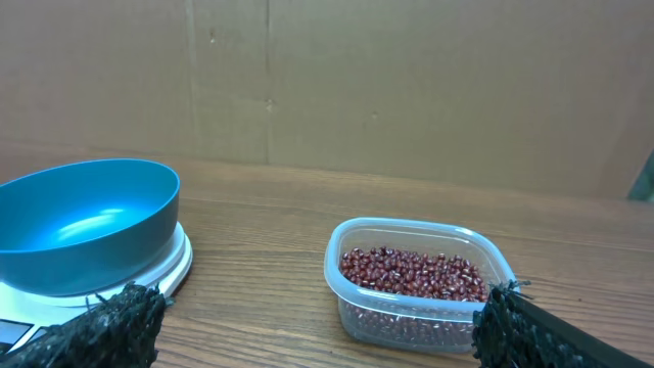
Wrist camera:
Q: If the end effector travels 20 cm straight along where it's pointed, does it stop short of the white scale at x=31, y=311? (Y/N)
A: N
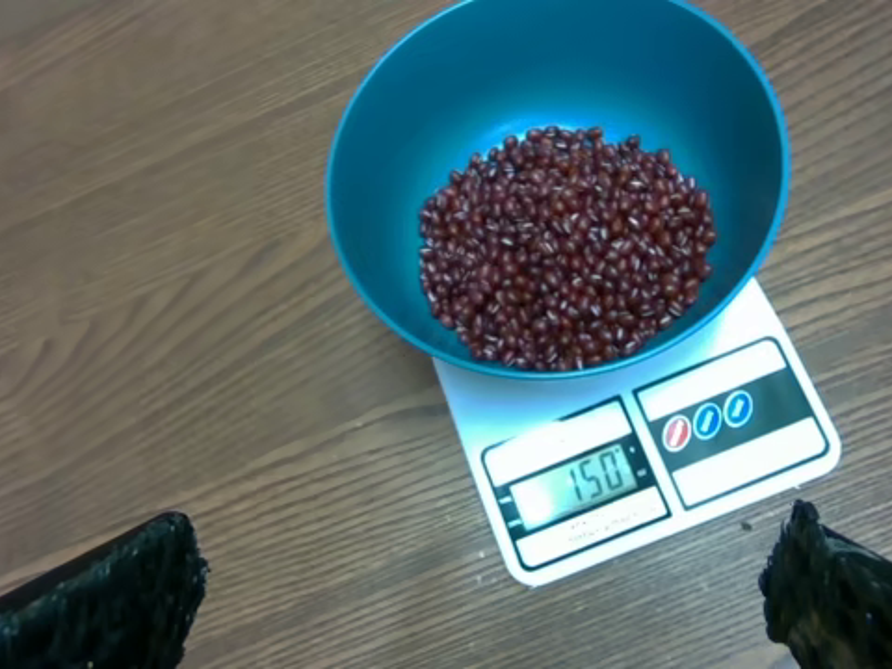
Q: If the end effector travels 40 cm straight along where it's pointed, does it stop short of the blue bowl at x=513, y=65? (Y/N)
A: N
